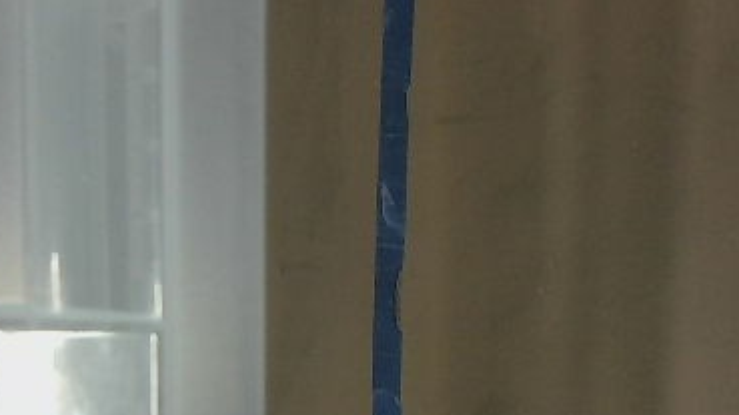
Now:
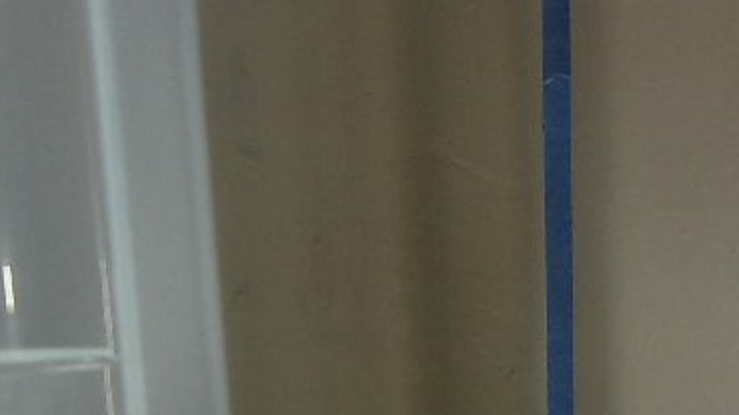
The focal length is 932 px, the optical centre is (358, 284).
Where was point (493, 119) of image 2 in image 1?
out of view
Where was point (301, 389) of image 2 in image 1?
out of view
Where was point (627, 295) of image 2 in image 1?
out of view
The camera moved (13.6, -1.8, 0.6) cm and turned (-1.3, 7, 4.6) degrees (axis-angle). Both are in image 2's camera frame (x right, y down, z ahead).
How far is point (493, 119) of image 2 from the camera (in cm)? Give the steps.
Match in image 1: out of view, so can't triangulate
Depth: about 32.5 cm
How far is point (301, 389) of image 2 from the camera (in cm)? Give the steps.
Match in image 1: out of view, so can't triangulate
Depth: about 33.0 cm
